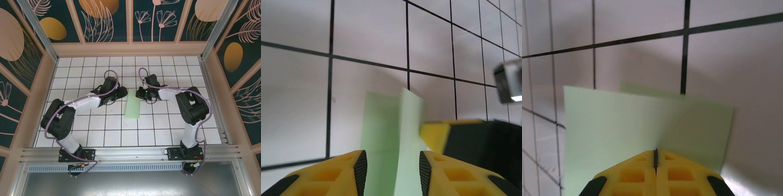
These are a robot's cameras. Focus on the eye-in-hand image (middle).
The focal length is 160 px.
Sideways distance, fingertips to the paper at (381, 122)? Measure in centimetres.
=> Roughly 1.3 cm to the left.
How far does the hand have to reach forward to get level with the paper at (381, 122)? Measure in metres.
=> Roughly 0.085 m.
